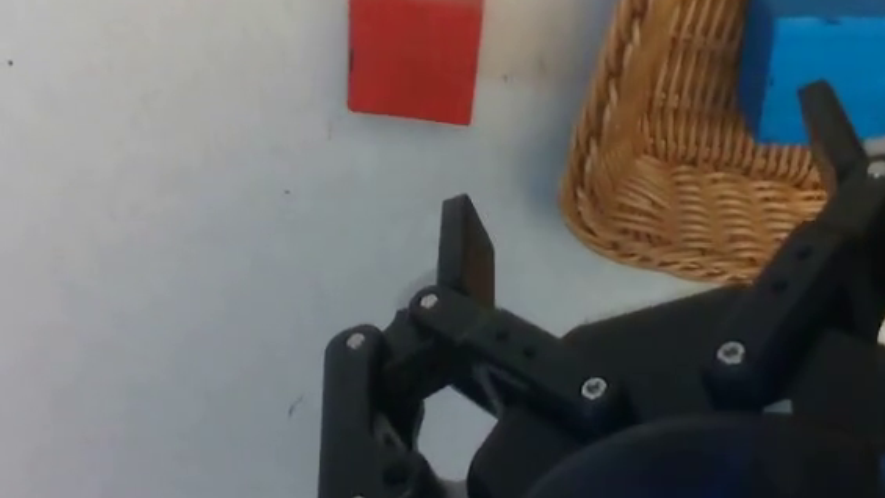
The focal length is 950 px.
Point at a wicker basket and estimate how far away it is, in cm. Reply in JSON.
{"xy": [627, 135], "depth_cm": 40.0}
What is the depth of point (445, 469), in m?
0.551
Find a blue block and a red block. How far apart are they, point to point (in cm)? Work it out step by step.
Blue block: pixel (824, 57), depth ≈ 34.1 cm
Red block: pixel (415, 36), depth ≈ 35.5 cm
Offset across the image ≈ 14.7 cm
Depth offset = 35.5 - 34.1 = 1.4 cm
Total distance = sqrt(offset across the image^2 + depth offset^2) = sqrt(14.7^2 + 1.4^2) = 14.8 cm
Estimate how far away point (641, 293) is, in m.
0.482
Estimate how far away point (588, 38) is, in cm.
40.7
